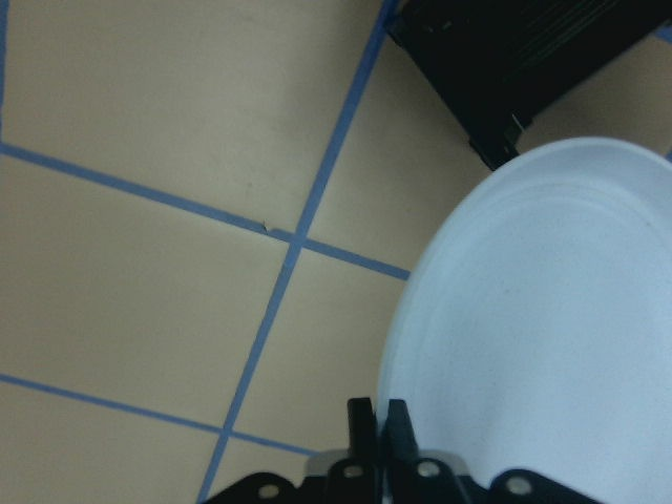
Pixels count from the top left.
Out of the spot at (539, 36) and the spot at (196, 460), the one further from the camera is the spot at (196, 460).
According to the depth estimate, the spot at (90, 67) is 33.1 cm from the camera.
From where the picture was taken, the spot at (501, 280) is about 18.9 cm away.
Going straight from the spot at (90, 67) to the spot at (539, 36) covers 29.8 cm.
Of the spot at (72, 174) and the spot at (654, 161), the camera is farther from the spot at (72, 174).
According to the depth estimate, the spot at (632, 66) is 33.4 cm from the camera.
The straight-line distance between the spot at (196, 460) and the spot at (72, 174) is 31.8 cm.
